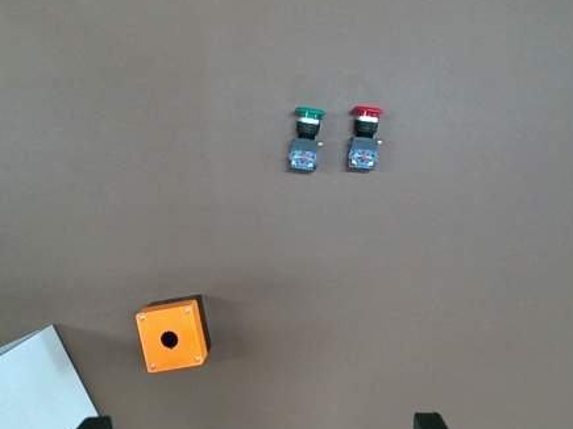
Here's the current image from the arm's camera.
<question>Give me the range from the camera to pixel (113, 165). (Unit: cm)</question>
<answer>Somewhere near 68 cm.</answer>
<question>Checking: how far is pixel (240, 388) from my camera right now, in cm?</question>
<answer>It's 70 cm away.</answer>
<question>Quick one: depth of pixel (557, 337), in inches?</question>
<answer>Estimated at 27 in.</answer>
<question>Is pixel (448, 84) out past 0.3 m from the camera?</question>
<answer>yes</answer>
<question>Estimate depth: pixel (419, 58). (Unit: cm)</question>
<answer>It's 66 cm away.</answer>
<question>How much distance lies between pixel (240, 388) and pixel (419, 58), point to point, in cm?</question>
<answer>Best guess: 50 cm.</answer>
